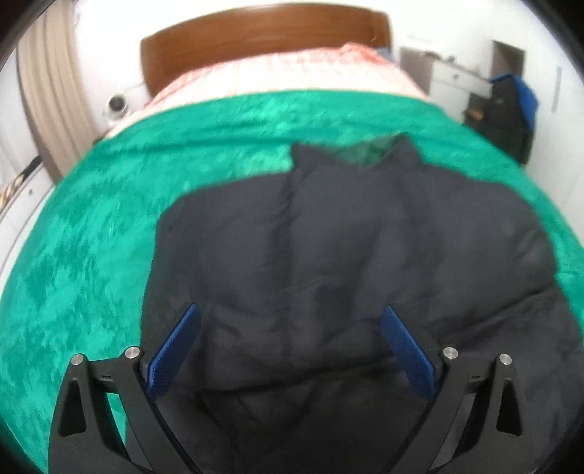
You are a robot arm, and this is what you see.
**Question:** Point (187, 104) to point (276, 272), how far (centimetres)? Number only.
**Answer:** 88.7

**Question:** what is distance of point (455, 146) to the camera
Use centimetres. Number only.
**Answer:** 42.6

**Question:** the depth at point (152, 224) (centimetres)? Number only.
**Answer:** 28.0

